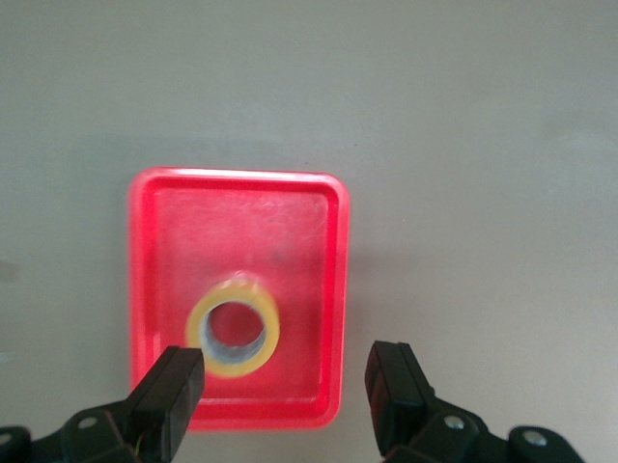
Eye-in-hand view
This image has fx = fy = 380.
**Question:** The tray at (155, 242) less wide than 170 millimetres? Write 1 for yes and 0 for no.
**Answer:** 0

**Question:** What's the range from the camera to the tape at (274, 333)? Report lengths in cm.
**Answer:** around 46.3 centimetres

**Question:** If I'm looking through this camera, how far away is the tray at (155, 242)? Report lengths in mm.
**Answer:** around 472 millimetres

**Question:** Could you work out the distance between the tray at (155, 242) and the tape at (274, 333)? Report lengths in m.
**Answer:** around 0.189 metres

